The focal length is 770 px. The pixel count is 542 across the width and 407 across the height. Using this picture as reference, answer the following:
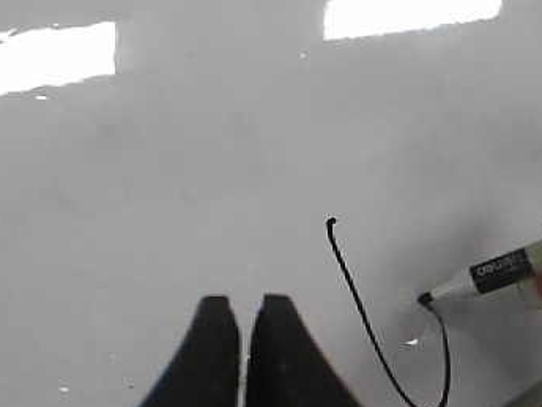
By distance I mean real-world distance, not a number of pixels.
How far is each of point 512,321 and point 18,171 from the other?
267mm

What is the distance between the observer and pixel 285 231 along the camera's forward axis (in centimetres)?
36.0

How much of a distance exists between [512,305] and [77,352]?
9.48 inches

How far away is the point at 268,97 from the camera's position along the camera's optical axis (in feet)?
1.255

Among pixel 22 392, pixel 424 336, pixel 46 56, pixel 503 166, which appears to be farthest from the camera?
pixel 503 166

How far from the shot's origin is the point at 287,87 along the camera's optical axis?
0.391m

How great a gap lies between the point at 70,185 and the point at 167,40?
0.092m

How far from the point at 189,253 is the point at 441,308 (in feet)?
0.459

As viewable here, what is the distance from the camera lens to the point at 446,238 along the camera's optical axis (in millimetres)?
413

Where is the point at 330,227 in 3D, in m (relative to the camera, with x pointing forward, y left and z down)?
(0.375, -0.028, 0.011)

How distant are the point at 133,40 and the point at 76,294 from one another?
122mm

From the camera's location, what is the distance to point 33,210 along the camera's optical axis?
301mm

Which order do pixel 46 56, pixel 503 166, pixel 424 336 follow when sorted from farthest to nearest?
pixel 503 166, pixel 424 336, pixel 46 56

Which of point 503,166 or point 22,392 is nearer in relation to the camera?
point 22,392

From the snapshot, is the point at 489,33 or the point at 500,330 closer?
the point at 500,330

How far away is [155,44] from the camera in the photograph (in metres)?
0.358

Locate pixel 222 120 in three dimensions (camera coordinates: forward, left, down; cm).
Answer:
(36.3, 2.3, -3.9)

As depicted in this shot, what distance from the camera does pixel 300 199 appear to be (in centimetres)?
37.0

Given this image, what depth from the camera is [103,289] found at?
30.6 centimetres

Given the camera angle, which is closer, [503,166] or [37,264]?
[37,264]

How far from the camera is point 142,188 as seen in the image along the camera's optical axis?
0.329 m

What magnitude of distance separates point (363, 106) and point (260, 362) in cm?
33.0

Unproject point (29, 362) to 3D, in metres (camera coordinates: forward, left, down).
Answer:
(0.283, 0.086, 0.056)
